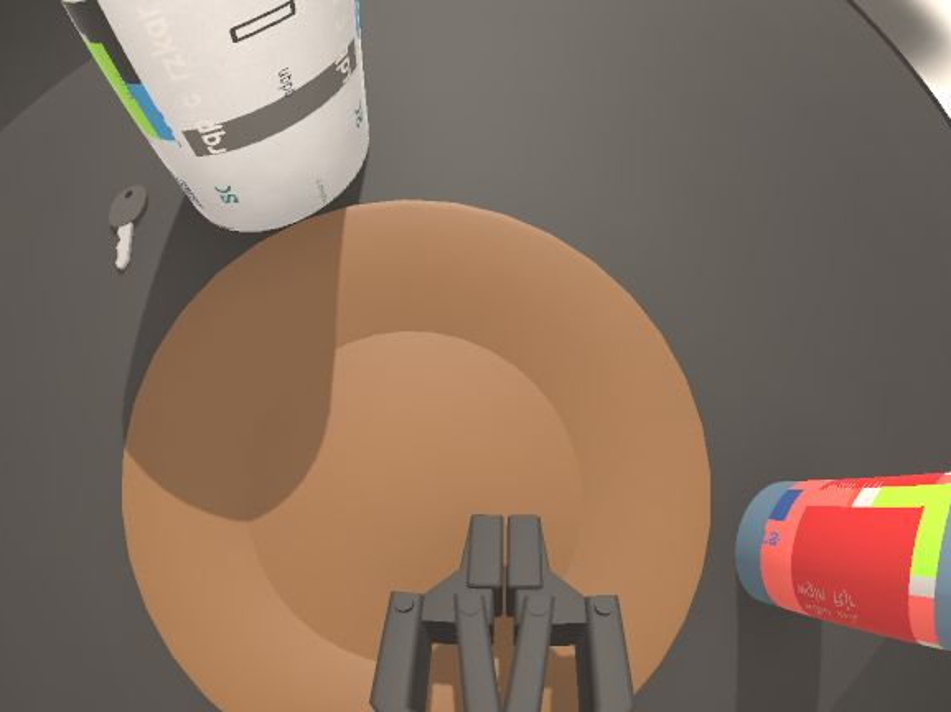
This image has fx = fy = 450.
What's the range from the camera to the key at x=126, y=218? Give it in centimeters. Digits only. 12.5
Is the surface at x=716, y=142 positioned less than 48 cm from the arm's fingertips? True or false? True
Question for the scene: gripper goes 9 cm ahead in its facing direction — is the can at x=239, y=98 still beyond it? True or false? False
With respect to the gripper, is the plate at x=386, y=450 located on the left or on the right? left
